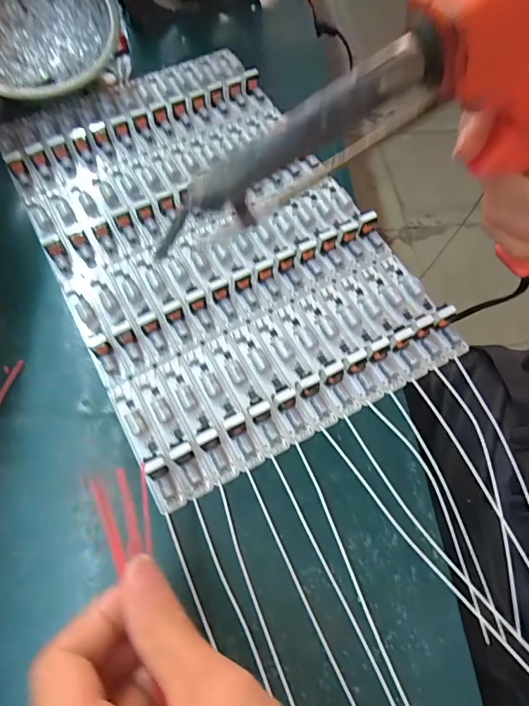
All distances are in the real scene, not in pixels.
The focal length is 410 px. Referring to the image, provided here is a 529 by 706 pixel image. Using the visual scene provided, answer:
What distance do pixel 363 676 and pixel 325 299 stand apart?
0.625 feet

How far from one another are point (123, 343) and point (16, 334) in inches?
2.69

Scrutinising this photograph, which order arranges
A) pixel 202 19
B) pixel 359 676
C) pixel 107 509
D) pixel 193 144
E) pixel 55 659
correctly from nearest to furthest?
pixel 55 659 → pixel 107 509 → pixel 359 676 → pixel 193 144 → pixel 202 19

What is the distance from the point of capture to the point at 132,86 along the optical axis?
0.331 meters

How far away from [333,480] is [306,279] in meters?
0.121

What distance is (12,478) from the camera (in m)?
0.201

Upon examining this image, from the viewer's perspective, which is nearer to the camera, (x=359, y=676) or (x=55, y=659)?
(x=55, y=659)

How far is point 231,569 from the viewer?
19.0cm

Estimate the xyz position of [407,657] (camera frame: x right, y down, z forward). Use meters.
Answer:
(0.063, 0.136, 0.179)

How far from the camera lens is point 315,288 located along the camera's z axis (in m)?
0.257

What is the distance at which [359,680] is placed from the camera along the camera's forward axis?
17.4 centimetres

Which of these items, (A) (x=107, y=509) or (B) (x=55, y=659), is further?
(A) (x=107, y=509)

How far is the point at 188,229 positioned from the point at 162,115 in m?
0.101

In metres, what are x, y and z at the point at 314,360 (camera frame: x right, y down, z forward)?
(0.027, 0.005, 0.236)

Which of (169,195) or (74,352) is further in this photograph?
(169,195)

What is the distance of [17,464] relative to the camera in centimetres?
20.3

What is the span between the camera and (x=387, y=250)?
0.271 meters

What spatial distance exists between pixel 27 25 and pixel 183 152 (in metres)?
0.170

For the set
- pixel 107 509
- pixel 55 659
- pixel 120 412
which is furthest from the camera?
pixel 120 412

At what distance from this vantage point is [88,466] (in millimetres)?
205

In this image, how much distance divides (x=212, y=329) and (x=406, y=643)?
0.181 m

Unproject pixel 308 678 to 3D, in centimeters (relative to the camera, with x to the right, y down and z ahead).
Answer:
(1.9, 14.4, 17.4)

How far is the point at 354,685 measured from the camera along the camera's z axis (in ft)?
0.568
